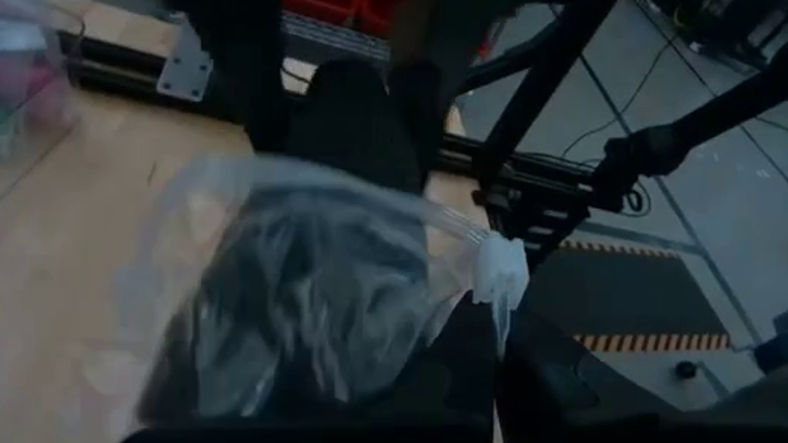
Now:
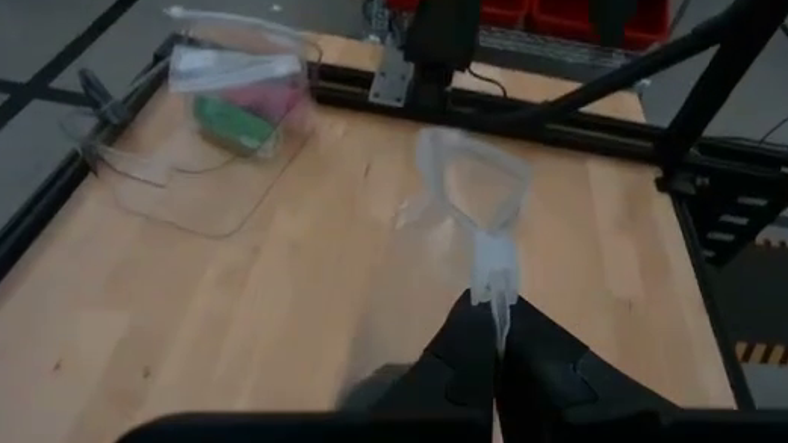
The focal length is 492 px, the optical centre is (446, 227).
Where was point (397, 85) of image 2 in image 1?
[194, 76]
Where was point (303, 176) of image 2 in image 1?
[58, 180]
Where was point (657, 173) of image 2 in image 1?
[474, 186]
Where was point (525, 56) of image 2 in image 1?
[353, 55]
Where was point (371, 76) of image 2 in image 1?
[161, 62]
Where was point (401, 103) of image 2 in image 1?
[199, 97]
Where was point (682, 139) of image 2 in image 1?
[497, 154]
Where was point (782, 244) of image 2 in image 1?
[579, 245]
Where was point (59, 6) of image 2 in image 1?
out of view
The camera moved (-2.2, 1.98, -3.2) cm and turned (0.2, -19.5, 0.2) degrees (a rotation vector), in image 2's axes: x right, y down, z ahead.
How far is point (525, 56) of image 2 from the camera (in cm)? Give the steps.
Same point in image 1: (353, 55)
Lens distortion: small
With the camera's turn undone = (353, 55) rotated by (-0.2, 19.5, -0.2) degrees = (522, 58)
Disparity in x = 522 - 525 = -3 px, too small to triangulate
Depth by eye ≈ 208.6 cm
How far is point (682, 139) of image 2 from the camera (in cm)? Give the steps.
Same point in image 1: (497, 154)
Lens distortion: small
With the camera's turn undone = (497, 154) rotated by (-0.2, 19.5, -0.2) degrees = (679, 148)
Disparity in y = 148 - 139 = 9 px, too small to triangulate
Depth by eye ≈ 70.3 cm
